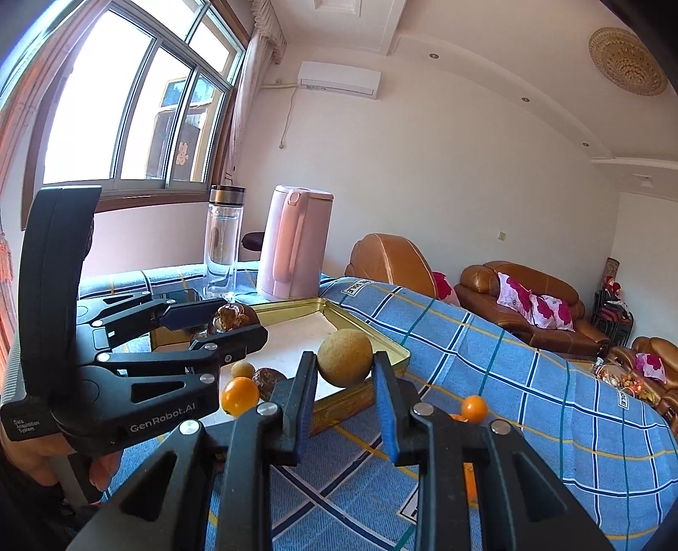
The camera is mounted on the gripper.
Is the point at 182,259 in excess of 1.1 metres from the lens? Reply YES or NO.
YES

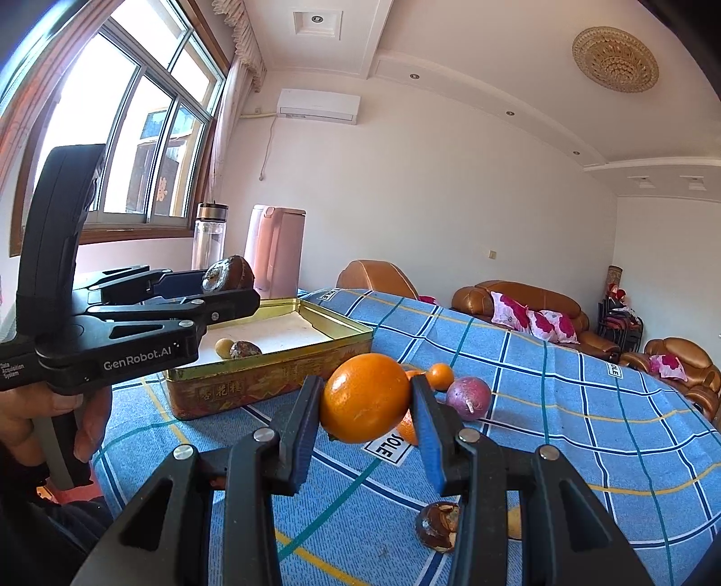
Is the point at 456,167 in excess of 1 metre from the lens? Reply YES or NO.
YES

